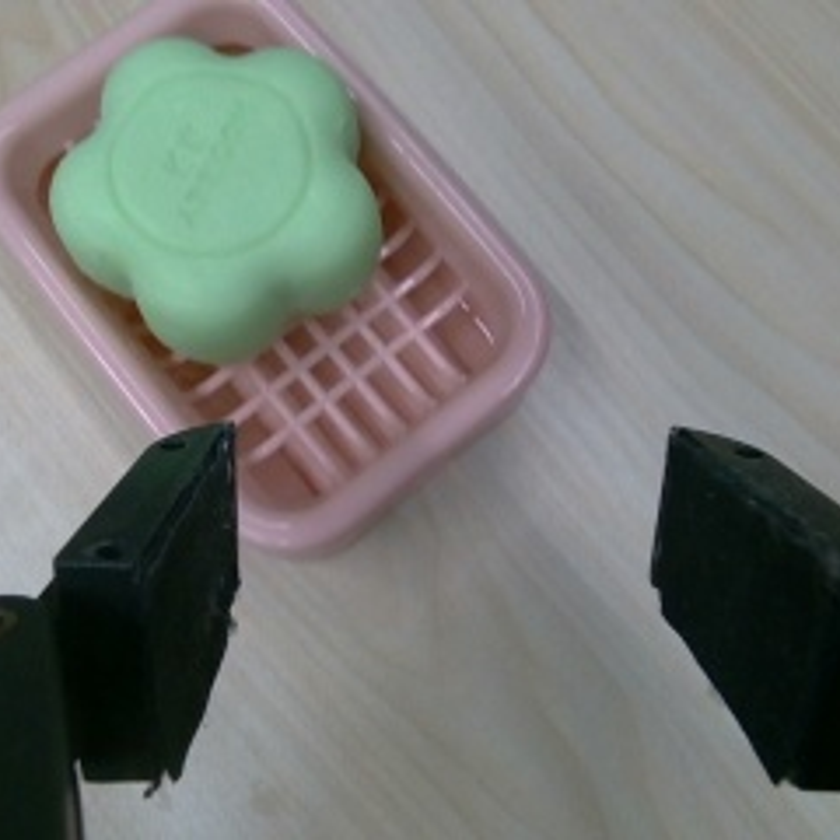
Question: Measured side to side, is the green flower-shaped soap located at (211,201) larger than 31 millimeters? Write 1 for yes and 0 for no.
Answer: 1

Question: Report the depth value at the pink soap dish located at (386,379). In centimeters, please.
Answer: 17.8 centimeters.

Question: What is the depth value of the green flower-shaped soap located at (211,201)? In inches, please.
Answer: 5.7 inches.

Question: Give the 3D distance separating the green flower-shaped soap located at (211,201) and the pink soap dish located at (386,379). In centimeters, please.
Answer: 5.8 centimeters.

